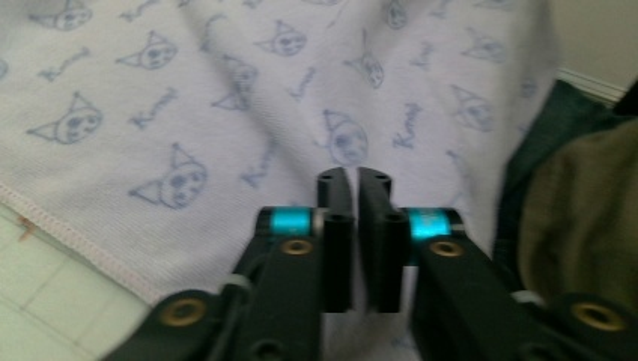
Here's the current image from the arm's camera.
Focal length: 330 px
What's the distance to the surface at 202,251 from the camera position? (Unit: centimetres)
10.0 centimetres
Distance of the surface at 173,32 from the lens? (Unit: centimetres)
17.2 centimetres
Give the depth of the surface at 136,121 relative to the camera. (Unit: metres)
0.137 metres
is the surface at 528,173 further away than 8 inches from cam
yes
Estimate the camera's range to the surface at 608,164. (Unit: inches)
9.4 inches
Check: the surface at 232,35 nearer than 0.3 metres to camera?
yes
